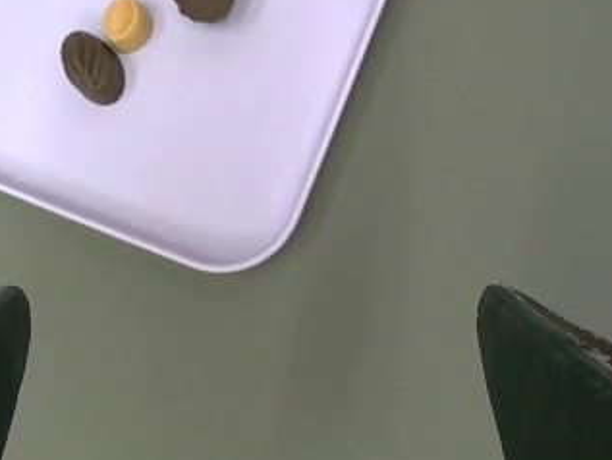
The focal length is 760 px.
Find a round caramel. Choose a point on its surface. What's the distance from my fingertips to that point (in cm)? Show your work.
Where the fingertips would meet: pixel (251, 302), depth ≈ 14.9 cm
Round caramel: pixel (128, 24), depth ≈ 34.4 cm
Forward = object depth − fingertip depth = 34.4 − 14.9 = 19.5 cm
Right of the fingertips ≈ -6.1 cm
Down from the fingertips ≈ -10.0 cm
Distance = √(forward² + right² + down²) = √(19.5² + (-6.1)² + (-10.0)²) = 22.7 cm
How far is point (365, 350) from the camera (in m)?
0.314
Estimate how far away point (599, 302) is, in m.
0.303
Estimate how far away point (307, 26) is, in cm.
34.4
